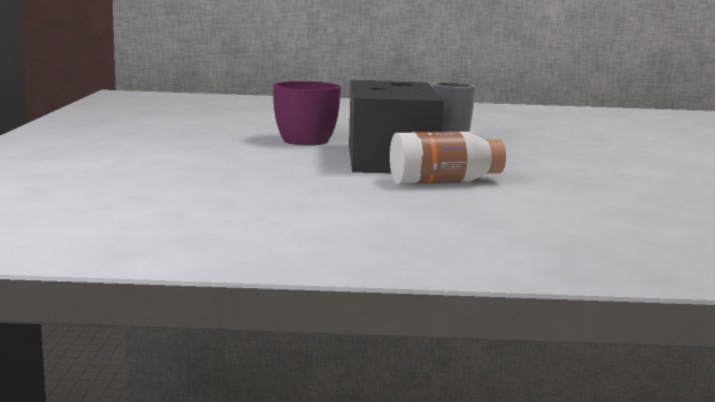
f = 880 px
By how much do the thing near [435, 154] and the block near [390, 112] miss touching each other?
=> about 0.6 cm
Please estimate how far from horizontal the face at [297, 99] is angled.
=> about 89°
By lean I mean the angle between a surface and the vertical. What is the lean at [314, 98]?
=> about 1°
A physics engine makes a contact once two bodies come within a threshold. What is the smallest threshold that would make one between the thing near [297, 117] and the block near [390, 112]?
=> about 1.2 cm
